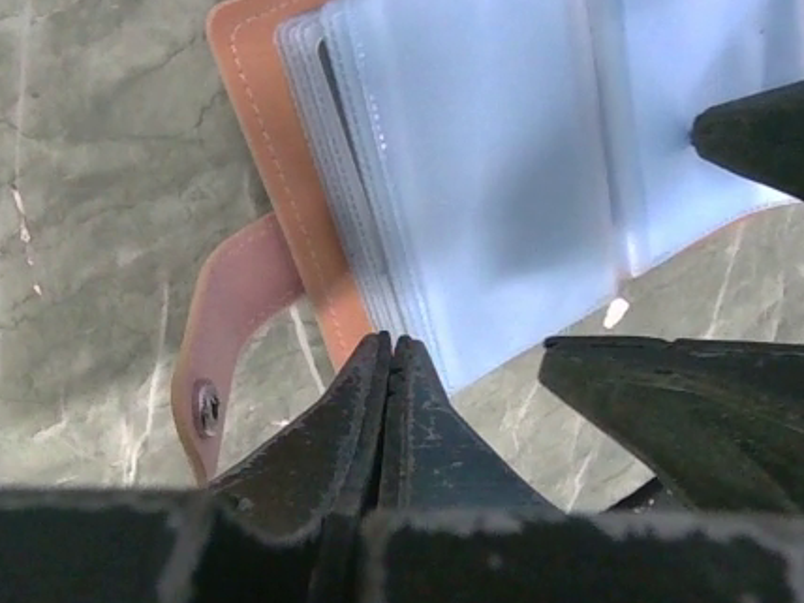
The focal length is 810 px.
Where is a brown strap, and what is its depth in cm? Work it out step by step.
Position in the image: (247, 288)
Edges: (177, 431), (279, 226)
Span in pixels = sqrt((279 - 177)^2 + (431 - 226)^2) = 229 px
Physical span ≈ 4.6 cm
Distance from the camera = focal length * physical span / span in pixels = 810 * 4.6 / 229 = 16.3 cm
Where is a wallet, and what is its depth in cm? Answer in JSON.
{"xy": [474, 74], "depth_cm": 16.8}
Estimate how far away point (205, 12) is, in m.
0.147
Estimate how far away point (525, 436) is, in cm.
23.2
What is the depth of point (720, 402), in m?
0.129
